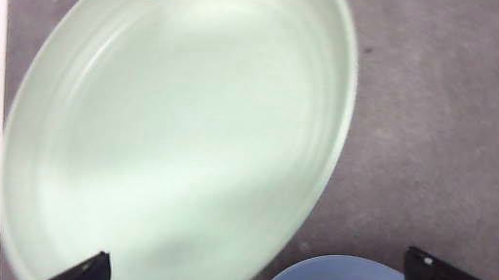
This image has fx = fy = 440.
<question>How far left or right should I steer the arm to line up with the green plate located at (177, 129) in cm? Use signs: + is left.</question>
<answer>4.5</answer>
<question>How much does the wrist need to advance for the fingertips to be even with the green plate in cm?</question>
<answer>12.4</answer>
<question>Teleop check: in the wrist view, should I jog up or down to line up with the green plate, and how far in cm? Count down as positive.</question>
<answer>-1.0</answer>
